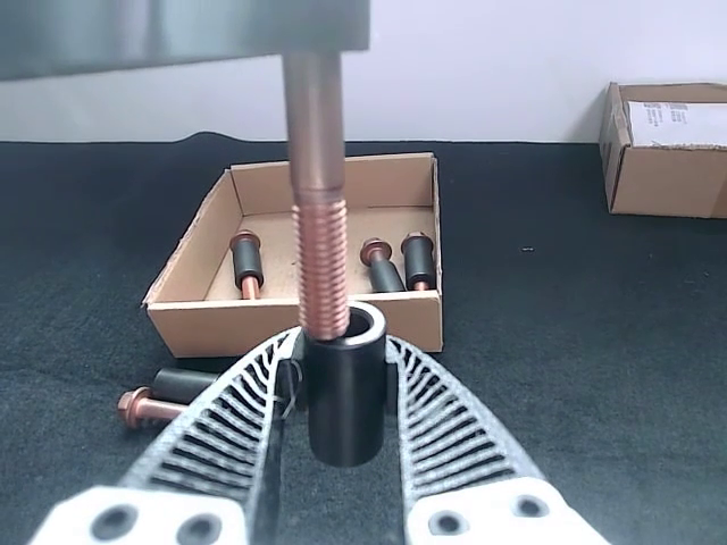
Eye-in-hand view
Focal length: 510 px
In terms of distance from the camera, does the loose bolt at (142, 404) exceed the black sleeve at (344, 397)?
yep
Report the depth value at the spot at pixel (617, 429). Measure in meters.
about 0.234 meters
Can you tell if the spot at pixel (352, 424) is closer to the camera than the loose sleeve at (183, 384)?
yep
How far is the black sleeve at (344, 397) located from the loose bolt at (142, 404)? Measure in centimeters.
about 18.7 centimeters
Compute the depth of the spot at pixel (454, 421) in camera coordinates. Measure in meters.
about 0.098 meters
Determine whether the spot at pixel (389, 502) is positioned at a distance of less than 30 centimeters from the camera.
yep
